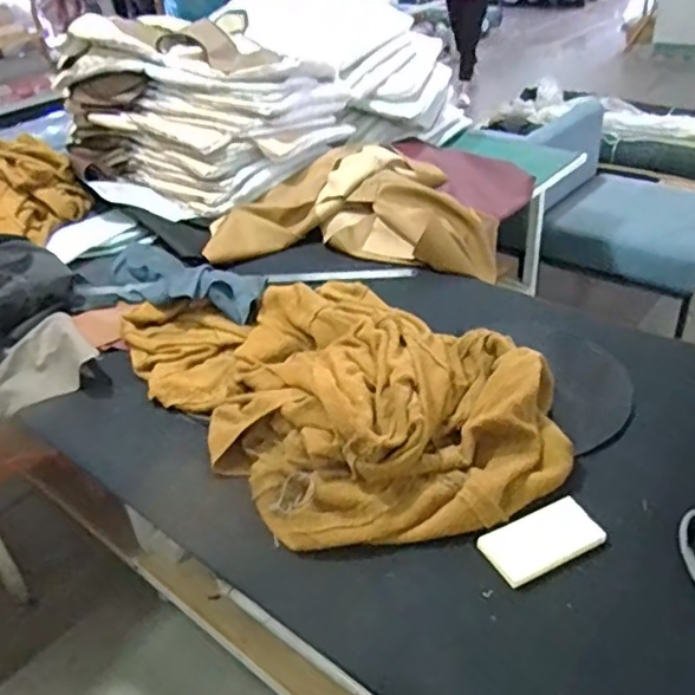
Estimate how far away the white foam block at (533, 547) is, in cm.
102.4
